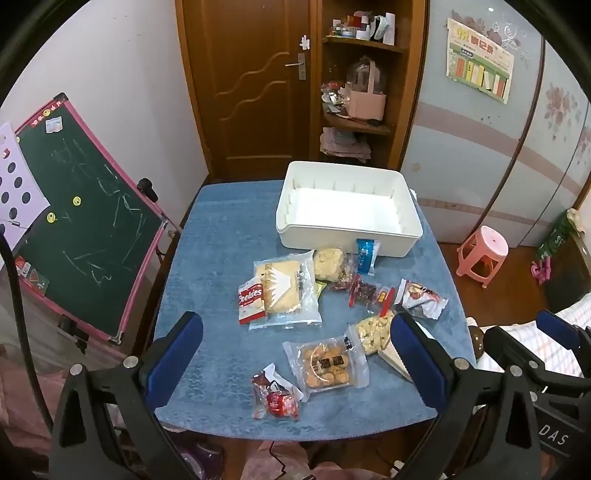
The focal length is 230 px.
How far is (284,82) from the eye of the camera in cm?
118.4

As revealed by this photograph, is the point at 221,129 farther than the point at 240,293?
Yes

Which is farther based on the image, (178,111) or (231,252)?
(178,111)

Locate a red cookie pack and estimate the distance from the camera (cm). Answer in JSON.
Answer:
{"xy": [251, 301], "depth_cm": 39.9}

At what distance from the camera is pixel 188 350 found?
0.089m

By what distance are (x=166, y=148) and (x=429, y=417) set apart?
1.614 metres

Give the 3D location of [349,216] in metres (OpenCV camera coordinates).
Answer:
(0.145, -0.088, 0.573)

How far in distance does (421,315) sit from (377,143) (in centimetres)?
99.7

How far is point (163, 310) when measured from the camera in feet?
1.373

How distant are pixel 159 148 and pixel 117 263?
83.4cm

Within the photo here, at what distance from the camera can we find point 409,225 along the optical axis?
1.608ft

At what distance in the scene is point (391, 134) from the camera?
0.864 metres

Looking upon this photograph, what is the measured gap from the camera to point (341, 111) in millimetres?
1001

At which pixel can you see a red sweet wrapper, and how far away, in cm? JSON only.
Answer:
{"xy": [275, 397], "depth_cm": 30.0}

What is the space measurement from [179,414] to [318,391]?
0.838ft

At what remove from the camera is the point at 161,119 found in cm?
100.1

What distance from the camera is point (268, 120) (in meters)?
1.424

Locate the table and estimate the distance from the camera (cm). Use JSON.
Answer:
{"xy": [207, 259], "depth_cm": 50.0}

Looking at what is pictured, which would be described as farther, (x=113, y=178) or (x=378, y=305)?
(x=113, y=178)

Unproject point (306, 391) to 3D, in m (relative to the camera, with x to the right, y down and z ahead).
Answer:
(0.020, 0.223, 0.310)
